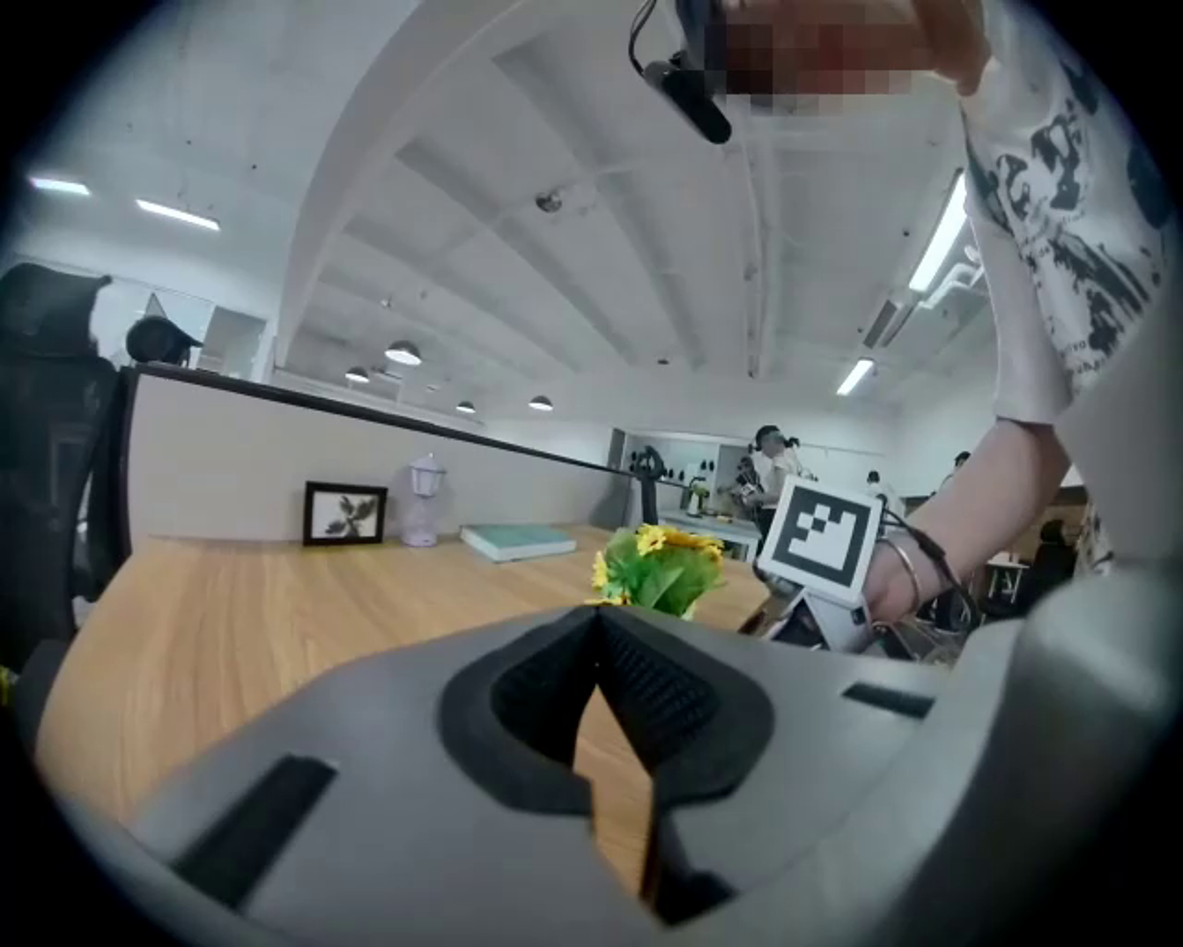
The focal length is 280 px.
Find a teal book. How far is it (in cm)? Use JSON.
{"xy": [522, 542], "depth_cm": 58.4}
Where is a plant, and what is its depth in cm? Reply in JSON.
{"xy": [653, 566], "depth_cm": 26.2}
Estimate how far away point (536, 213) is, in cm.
237.3
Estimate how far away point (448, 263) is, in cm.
302.2
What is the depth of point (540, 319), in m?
4.39
